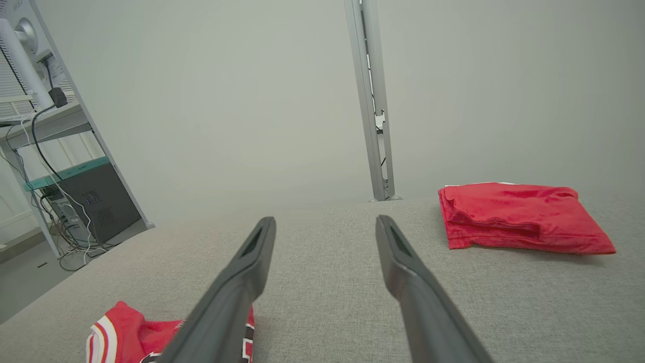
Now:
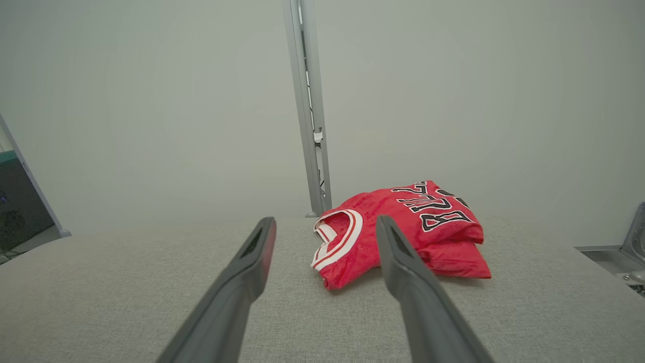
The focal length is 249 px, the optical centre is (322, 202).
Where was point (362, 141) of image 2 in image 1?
[428, 122]
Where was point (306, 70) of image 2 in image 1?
[367, 53]
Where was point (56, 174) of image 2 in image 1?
[141, 174]
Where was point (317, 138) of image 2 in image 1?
[379, 122]
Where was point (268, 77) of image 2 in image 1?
[328, 65]
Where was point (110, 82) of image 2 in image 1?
[184, 87]
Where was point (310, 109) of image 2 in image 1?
[372, 95]
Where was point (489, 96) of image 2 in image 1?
[577, 59]
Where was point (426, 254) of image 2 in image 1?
[536, 227]
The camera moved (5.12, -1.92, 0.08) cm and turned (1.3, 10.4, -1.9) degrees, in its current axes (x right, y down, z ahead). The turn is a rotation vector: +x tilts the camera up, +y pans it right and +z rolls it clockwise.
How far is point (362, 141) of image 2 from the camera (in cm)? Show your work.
Match in image 1: (428, 122)
Lens distortion: small
Without the rotation = (428, 122) rotated by (-1.3, -10.4, 1.9) degrees = (380, 135)
Parallax in x = 380 - 362 = 18 px
Pixels from centre = 380 - 322 = 58 px
Depth = (focal length · move right - pixels from centre · move ahead) / parallax = (249 · 5.12 - 58 · 0.08) / 18 = (1274.88 - 4.64) / 18 = 1270.24 / 18 = 70.6 cm
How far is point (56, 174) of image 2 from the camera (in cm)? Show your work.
Match in image 1: (141, 174)
Lens distortion: too large to triangulate
Estimated depth ≈ 80.8 cm
